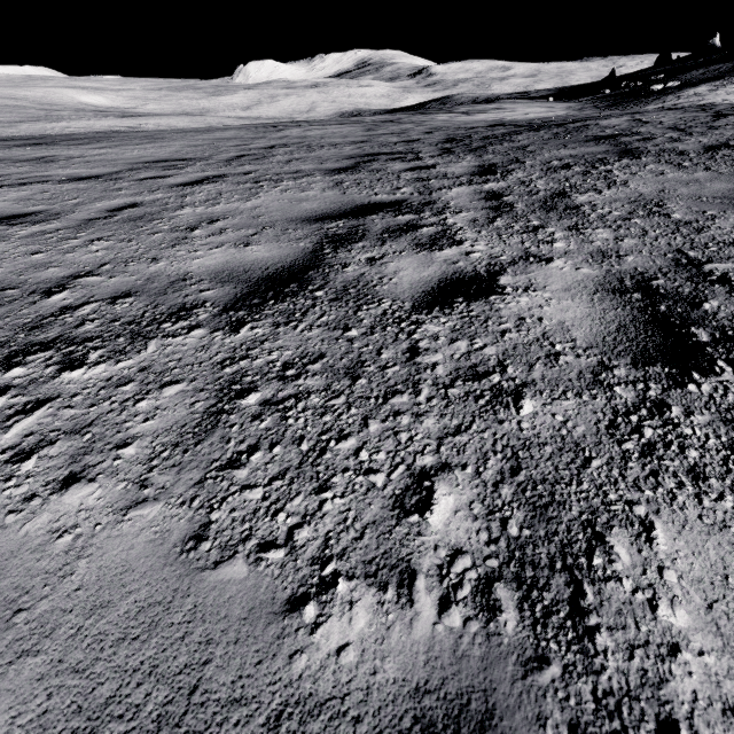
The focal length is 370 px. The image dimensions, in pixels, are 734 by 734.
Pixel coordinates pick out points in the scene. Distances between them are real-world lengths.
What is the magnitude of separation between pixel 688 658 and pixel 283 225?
355 cm

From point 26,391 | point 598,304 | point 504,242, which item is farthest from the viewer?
point 504,242

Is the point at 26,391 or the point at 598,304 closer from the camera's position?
the point at 26,391

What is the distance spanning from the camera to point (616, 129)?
24.3 feet

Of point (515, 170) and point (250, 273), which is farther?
point (515, 170)

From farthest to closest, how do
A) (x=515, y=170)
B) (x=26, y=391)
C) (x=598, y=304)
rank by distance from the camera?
1. (x=515, y=170)
2. (x=598, y=304)
3. (x=26, y=391)

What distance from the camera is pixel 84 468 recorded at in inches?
49.5

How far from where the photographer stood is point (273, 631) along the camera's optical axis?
0.86 metres

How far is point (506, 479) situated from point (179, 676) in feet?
3.19

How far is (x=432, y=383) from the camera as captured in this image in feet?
5.05

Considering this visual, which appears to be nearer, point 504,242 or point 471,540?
point 471,540

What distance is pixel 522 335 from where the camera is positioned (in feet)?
5.90

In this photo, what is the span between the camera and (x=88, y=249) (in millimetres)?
3068

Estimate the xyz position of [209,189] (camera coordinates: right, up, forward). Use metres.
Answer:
(-2.06, 2.31, 4.79)

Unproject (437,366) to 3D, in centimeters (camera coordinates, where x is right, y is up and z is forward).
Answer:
(31, 0, 163)

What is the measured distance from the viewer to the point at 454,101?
250ft

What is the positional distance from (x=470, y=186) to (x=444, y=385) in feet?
12.1

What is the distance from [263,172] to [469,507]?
612cm

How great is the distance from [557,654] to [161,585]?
96 cm

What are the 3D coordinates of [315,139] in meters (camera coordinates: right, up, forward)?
(-1.34, 5.99, 9.65)

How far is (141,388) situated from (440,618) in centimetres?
145

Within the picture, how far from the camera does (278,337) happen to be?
73.5 inches

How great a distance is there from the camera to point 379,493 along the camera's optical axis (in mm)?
1136
